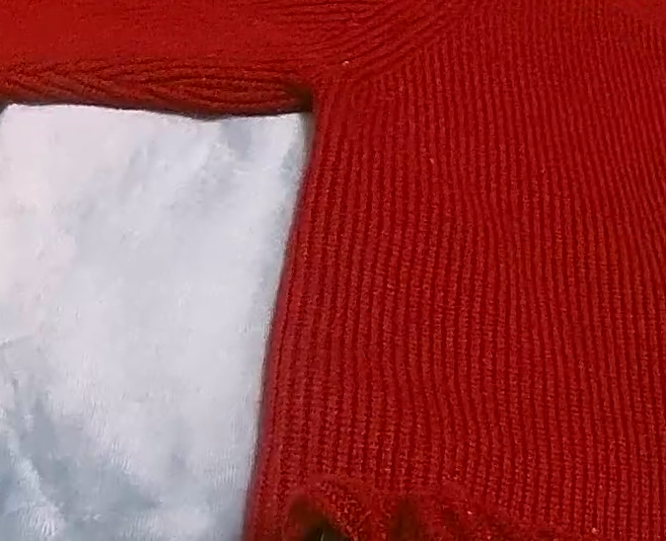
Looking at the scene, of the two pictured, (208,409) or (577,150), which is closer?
(208,409)

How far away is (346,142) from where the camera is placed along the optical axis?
307mm

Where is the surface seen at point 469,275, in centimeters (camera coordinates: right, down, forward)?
(5.2, 0.2, 28.0)

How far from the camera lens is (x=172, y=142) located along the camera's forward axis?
12.02 inches

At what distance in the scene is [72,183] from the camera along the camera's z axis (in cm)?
28.7

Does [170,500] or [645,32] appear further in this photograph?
[645,32]

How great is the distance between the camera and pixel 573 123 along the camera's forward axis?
13.39 inches

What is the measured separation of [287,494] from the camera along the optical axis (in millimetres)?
218

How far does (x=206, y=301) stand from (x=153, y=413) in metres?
0.047

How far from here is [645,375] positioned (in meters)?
0.267

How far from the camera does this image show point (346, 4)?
0.349 m

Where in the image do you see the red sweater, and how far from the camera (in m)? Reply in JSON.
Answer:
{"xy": [611, 245], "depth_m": 0.302}

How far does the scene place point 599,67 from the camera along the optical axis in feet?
1.210

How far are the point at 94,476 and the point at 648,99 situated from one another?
32.3 centimetres

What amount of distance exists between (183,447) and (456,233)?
0.135m

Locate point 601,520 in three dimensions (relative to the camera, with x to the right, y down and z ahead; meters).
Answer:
(0.091, 0.085, 0.230)

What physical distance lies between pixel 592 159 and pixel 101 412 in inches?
9.51
